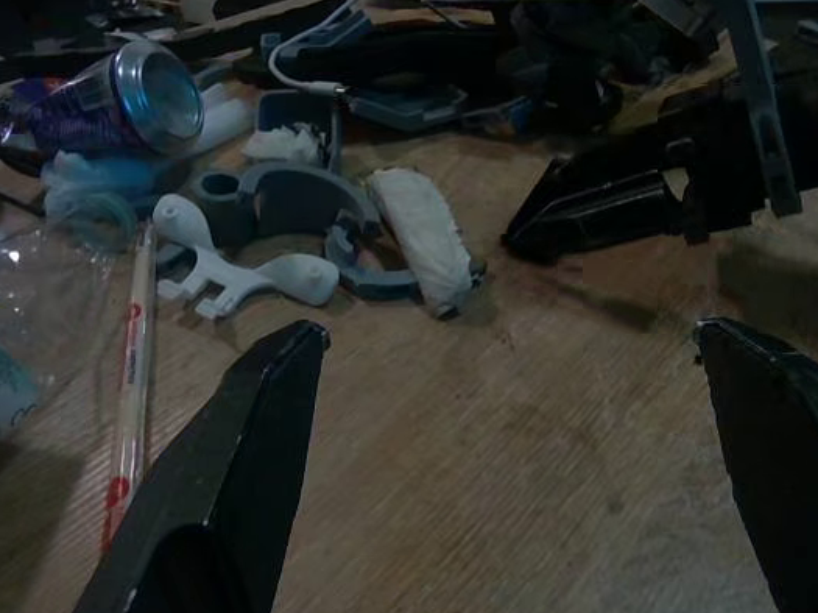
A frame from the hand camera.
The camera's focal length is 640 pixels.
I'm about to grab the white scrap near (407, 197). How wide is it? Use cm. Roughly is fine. ~3 centimeters
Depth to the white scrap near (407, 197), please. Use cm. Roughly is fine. ~31 centimeters
